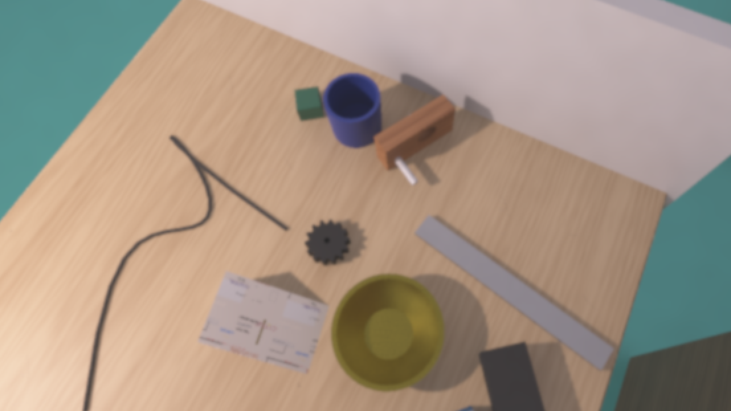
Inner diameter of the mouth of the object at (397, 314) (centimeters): 8.8
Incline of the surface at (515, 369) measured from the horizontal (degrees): 0
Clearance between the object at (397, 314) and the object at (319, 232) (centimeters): 3.7
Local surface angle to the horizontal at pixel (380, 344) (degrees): 0
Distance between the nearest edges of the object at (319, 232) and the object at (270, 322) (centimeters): 3.4
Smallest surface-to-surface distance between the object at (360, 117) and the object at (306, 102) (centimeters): 1.0
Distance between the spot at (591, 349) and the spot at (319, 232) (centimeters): 26.8
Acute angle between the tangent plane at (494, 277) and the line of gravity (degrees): 90
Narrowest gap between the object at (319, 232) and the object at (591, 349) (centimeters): 6.2
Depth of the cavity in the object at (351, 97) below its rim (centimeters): 5.3
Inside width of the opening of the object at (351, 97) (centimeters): 4.8
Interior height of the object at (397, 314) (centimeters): 2.3
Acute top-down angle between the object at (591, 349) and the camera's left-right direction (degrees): 39
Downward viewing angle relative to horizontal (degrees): 70
